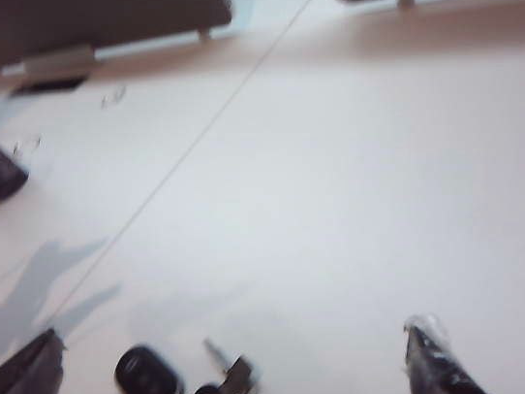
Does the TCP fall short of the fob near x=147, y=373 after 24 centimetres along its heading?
no
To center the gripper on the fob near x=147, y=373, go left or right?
left
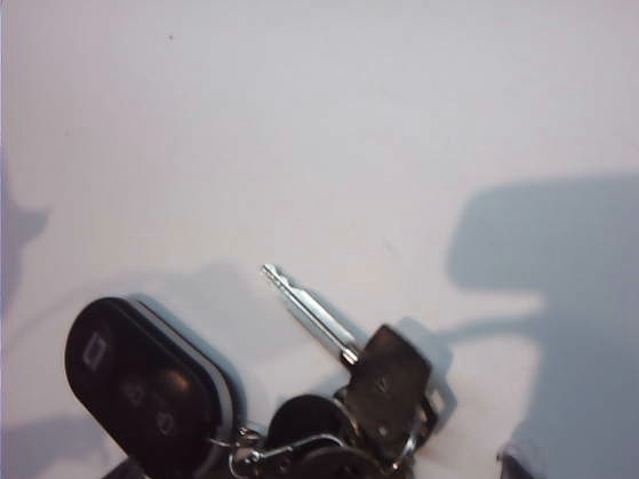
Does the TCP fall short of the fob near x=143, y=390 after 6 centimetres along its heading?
no
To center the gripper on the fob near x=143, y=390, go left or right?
left
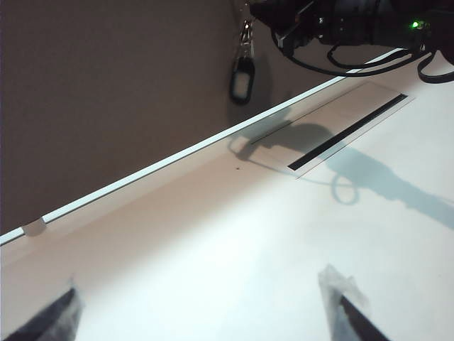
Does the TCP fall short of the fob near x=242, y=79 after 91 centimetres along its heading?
no
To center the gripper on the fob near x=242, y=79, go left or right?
right
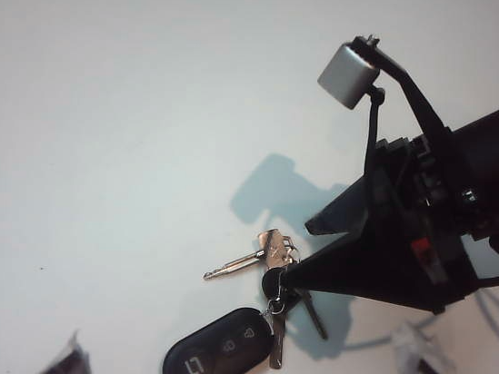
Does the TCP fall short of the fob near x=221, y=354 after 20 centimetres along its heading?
no
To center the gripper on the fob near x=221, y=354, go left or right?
left
